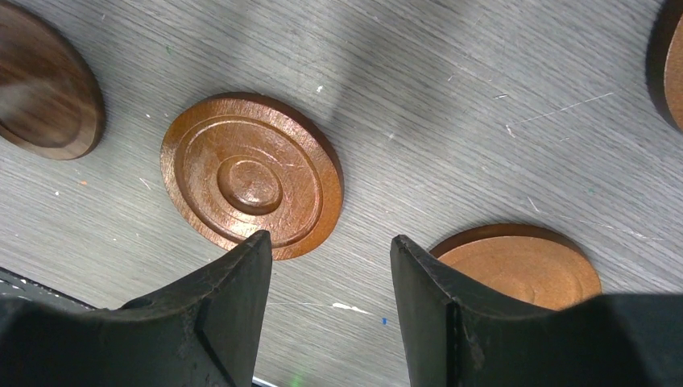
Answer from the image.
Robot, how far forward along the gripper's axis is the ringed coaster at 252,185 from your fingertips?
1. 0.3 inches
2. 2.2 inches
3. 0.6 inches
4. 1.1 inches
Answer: 2.
